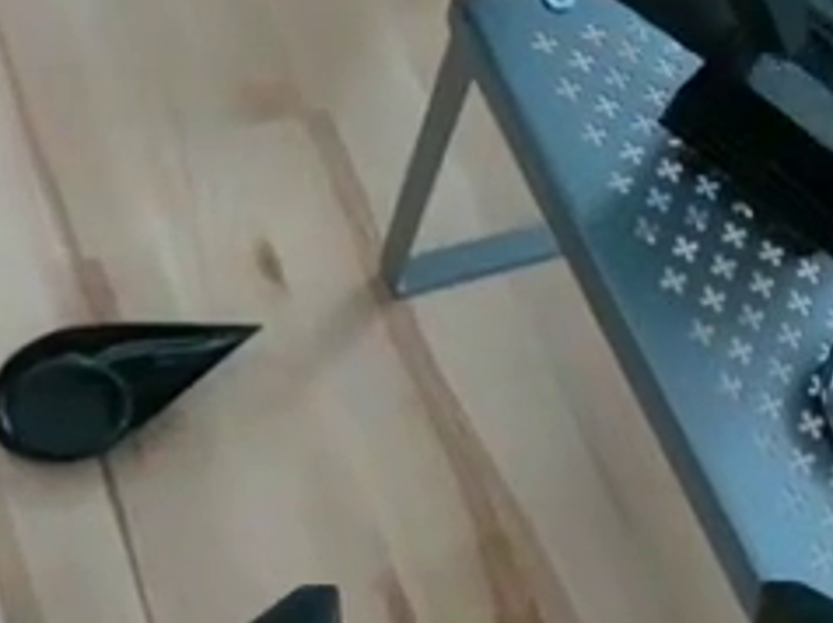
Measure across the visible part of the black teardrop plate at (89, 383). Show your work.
Physical span ≈ 4.2 cm
Edges: (119, 327), (119, 442)
Span in the image = 442 − 327 = 115 px
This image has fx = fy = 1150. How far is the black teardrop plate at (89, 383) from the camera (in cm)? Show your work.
Depth = focal length × physical span / span in the image = 1150 × 4.2 / 115 = 42.0 cm
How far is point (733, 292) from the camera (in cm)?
30.1
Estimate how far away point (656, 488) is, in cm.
44.8
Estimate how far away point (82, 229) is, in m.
0.440
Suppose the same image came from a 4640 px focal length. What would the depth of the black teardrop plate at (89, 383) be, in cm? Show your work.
Depth = focal length × physical span / span in the image = 4640 × 4.2 / 115 = 169.5 cm
